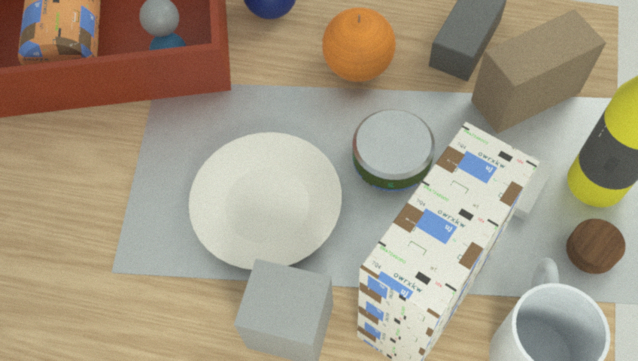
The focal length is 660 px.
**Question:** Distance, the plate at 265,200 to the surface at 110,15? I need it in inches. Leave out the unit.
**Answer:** 13.0

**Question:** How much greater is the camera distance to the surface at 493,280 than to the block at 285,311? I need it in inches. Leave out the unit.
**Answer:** 3.4

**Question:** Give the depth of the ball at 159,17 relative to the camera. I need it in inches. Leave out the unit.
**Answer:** 28.0

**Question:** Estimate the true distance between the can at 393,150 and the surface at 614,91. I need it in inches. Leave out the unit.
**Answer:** 10.7

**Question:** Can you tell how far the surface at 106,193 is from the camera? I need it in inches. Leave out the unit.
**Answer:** 27.8

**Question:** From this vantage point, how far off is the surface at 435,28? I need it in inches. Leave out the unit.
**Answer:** 31.2

